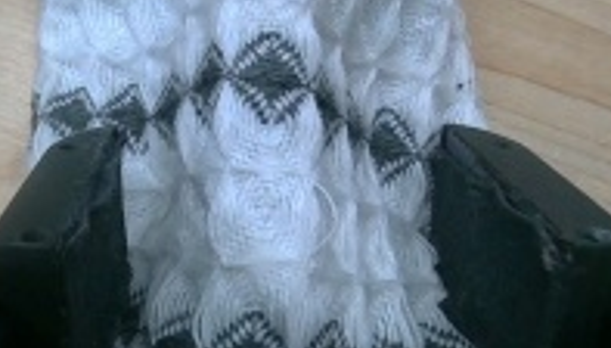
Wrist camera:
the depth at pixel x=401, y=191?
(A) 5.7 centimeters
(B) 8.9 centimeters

(B)

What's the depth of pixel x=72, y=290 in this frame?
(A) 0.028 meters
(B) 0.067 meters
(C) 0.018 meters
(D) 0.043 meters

(B)

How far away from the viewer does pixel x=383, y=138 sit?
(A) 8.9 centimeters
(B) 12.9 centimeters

(A)

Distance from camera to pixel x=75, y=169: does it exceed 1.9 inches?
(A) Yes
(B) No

(A)

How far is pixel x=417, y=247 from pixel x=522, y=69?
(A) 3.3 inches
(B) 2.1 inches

(B)

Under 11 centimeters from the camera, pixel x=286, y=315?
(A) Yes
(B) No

(A)

